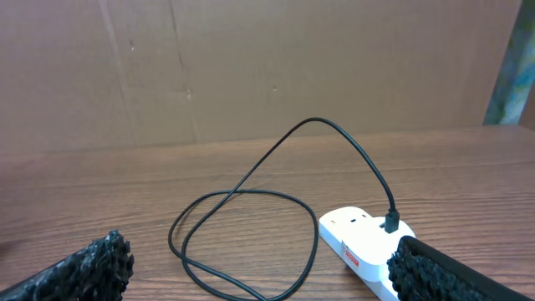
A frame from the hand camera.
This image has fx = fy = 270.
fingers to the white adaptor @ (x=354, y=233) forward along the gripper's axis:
13.9 centimeters
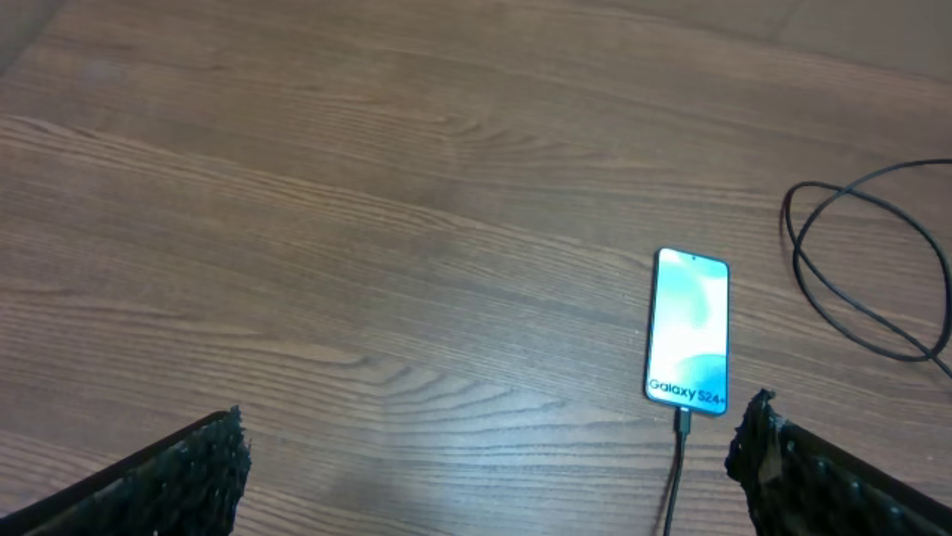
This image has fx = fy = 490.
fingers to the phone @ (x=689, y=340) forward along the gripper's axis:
31.2 centimeters
